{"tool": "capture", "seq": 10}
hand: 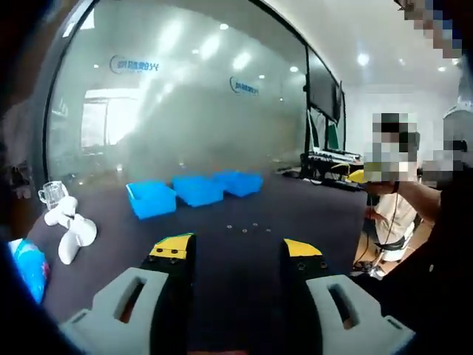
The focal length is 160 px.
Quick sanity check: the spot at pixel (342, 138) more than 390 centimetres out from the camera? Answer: no
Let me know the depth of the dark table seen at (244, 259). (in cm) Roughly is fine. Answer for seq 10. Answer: 23 centimetres
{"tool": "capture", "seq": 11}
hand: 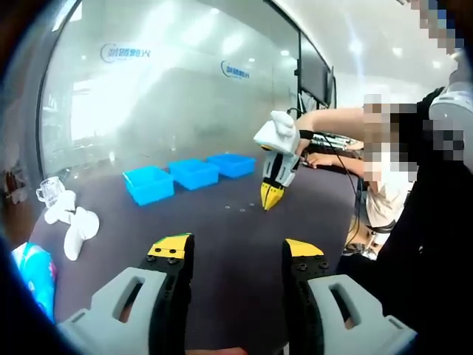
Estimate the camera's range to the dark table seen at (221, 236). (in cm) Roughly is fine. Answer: 26 centimetres
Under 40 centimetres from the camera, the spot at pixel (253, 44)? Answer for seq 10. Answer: no
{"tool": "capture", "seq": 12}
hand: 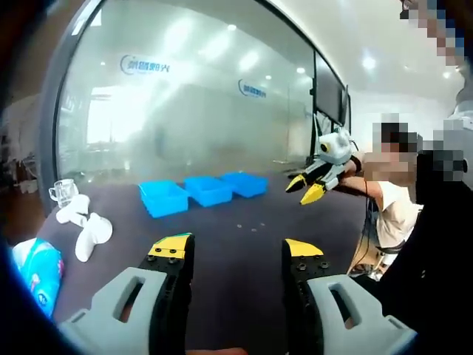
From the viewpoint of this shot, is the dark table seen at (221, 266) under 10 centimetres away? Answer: no
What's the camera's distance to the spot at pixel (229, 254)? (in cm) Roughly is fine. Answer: 26 centimetres
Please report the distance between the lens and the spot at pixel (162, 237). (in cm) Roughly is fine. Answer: 28 centimetres
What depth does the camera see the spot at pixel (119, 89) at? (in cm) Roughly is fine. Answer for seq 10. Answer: 42 centimetres
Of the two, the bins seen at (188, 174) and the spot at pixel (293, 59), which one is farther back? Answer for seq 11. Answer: the spot at pixel (293, 59)
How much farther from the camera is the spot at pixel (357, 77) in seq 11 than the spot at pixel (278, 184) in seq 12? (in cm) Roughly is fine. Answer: 127 centimetres
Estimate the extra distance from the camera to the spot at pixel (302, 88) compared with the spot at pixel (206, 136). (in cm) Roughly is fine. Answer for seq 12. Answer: 50 centimetres
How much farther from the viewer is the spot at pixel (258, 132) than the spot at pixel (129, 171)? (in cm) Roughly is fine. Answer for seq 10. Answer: 49 centimetres
